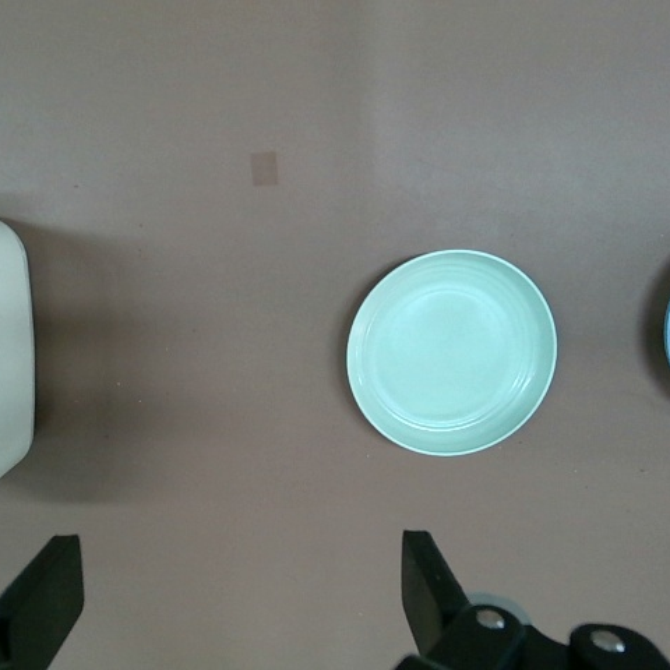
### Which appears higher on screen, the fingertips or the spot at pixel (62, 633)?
The fingertips are higher in the 2D image.

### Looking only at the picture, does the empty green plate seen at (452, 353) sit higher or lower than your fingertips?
In the picture, the empty green plate seen at (452, 353) appears higher than the fingertips.

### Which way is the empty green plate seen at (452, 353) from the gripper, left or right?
I'd say right.

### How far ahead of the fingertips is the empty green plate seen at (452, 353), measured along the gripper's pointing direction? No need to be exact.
Something like 36 cm.

